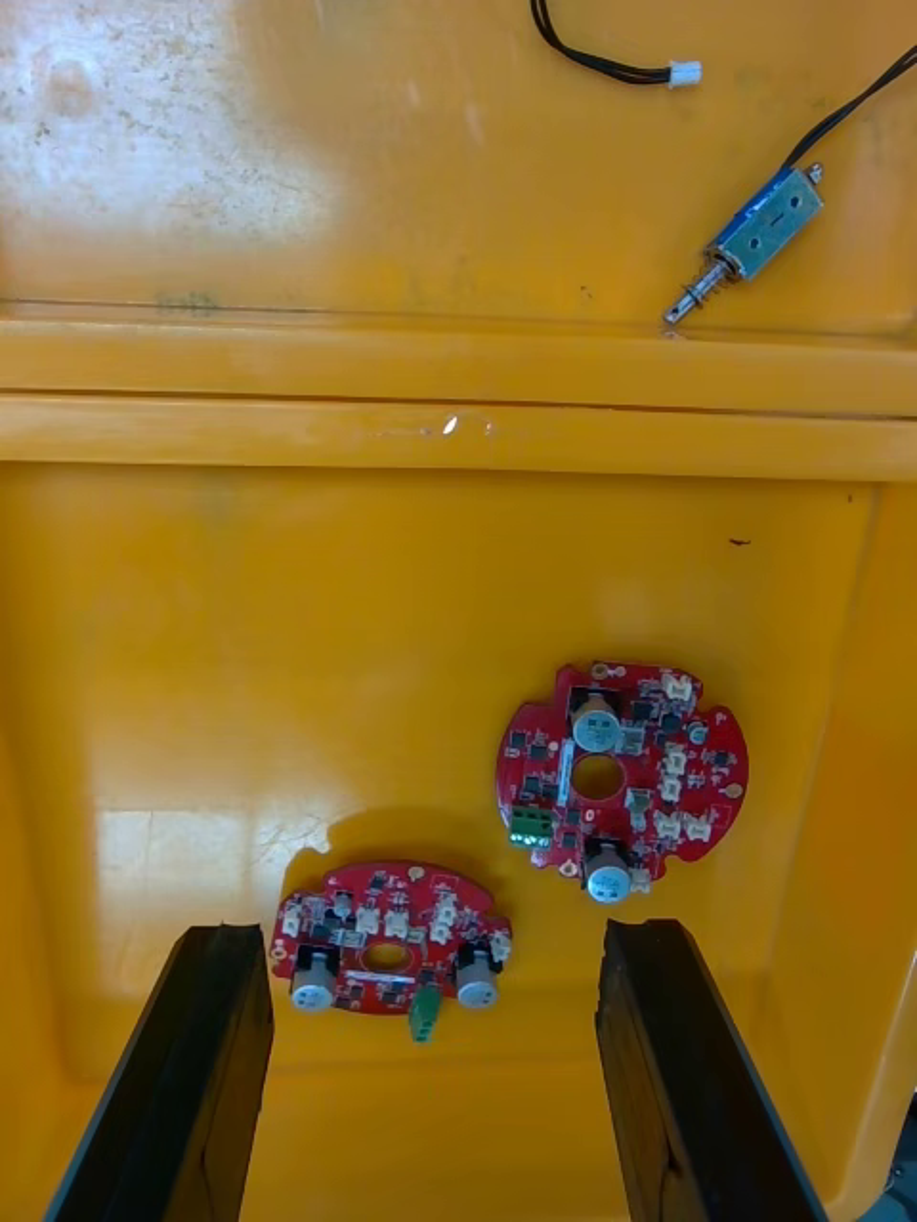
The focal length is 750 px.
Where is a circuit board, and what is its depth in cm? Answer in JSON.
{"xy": [658, 774], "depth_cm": 27.4}
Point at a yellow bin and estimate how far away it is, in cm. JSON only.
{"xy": [310, 409], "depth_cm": 17.2}
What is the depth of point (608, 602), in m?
0.263
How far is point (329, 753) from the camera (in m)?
0.275
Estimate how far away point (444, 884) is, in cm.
28.0
